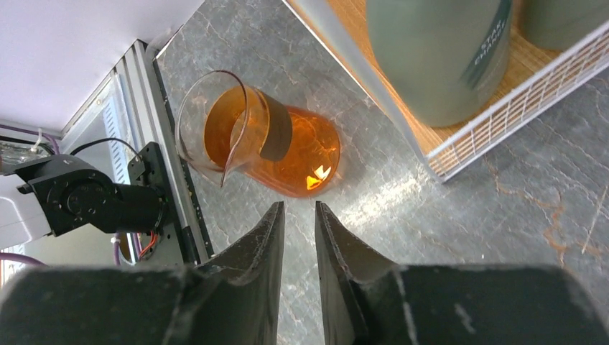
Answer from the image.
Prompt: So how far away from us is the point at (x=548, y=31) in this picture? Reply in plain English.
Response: The camera is separated from the point at (x=548, y=31) by 21.3 centimeters.

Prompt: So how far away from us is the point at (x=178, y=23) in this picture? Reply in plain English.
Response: The camera is separated from the point at (x=178, y=23) by 53.9 centimeters.

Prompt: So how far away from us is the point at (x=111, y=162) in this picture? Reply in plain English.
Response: The camera is separated from the point at (x=111, y=162) by 51.8 centimeters.

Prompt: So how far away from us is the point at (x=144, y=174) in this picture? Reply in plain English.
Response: The camera is separated from the point at (x=144, y=174) by 44.4 centimeters.

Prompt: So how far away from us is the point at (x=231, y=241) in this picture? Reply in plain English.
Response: The camera is separated from the point at (x=231, y=241) by 35.8 centimeters.

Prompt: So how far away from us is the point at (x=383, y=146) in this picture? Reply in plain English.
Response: The camera is separated from the point at (x=383, y=146) by 28.2 centimeters.

